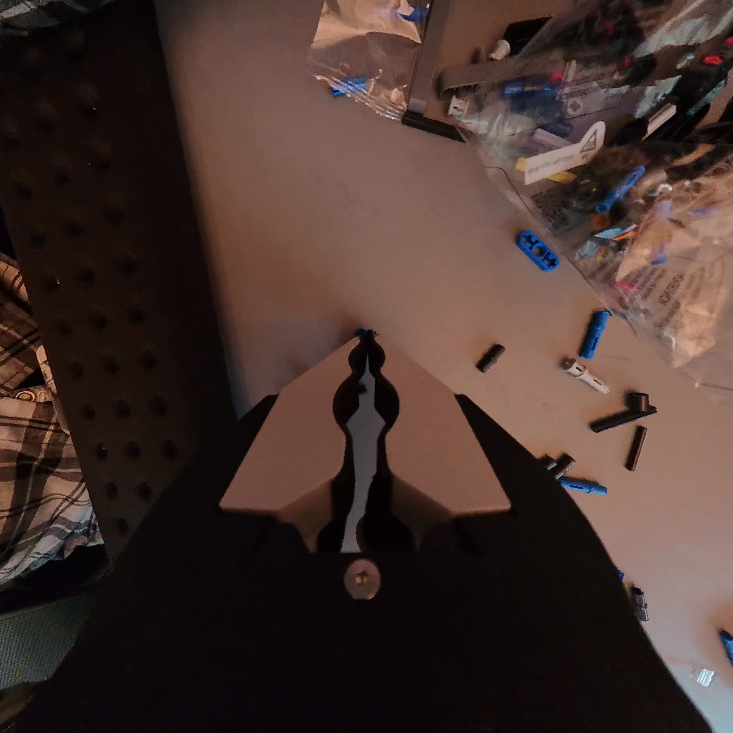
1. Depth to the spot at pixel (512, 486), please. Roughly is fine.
3 inches
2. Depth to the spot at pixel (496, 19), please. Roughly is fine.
6 inches
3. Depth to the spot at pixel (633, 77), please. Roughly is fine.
3 inches
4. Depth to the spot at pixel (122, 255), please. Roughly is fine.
5 inches
